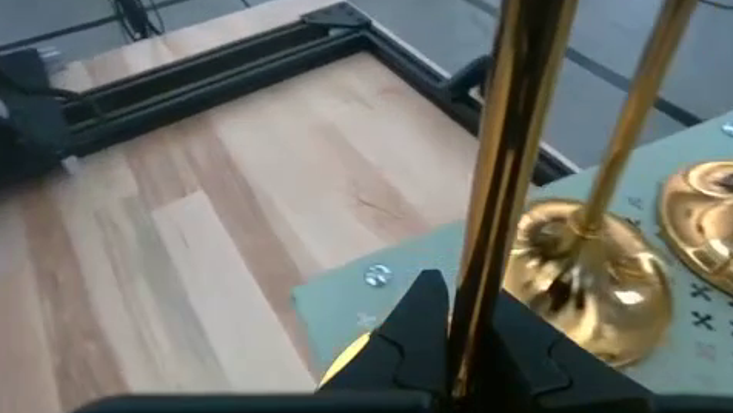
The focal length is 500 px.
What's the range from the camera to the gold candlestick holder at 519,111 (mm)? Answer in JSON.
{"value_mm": 54}
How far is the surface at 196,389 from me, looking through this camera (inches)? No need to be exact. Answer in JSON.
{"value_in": 12}
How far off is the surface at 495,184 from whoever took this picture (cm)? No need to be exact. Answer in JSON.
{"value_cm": 6}
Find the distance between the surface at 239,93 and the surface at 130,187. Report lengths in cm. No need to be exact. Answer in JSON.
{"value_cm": 15}
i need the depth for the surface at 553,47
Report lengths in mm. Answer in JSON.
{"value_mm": 49}
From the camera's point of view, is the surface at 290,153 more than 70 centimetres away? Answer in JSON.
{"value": false}
